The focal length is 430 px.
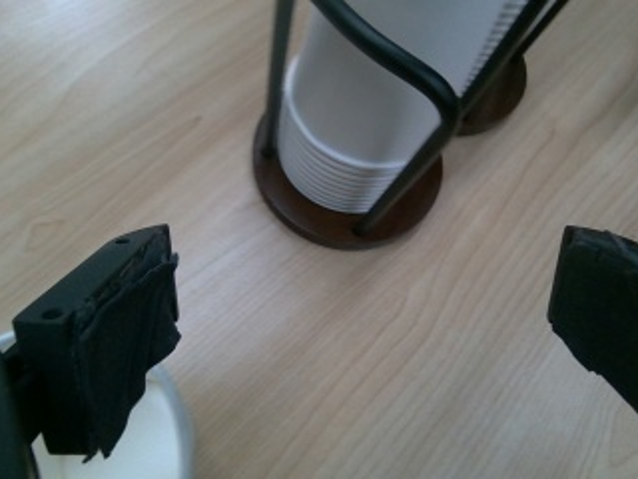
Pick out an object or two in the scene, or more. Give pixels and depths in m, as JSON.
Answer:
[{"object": "single white cup", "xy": [146, 444], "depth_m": 0.178}]

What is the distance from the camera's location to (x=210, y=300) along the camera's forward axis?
0.696 ft

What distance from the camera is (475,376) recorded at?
0.22 m

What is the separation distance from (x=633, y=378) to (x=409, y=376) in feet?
0.47

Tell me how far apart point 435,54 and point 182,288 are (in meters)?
0.15

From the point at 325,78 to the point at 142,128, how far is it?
0.426ft

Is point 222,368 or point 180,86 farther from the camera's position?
point 180,86

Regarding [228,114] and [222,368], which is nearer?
[222,368]

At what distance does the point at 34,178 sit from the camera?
22.2 centimetres

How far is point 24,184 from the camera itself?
0.721ft

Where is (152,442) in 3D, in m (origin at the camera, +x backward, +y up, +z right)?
(-0.178, -0.084, -0.069)

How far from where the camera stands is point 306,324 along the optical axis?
215 millimetres

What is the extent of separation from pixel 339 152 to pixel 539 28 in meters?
0.17

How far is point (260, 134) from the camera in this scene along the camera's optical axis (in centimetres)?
23.5

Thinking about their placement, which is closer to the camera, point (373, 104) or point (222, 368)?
point (373, 104)

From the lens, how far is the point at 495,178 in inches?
10.31

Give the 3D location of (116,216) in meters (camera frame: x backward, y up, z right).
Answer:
(-0.221, 0.012, -0.104)

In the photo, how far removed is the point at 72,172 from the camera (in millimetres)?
225
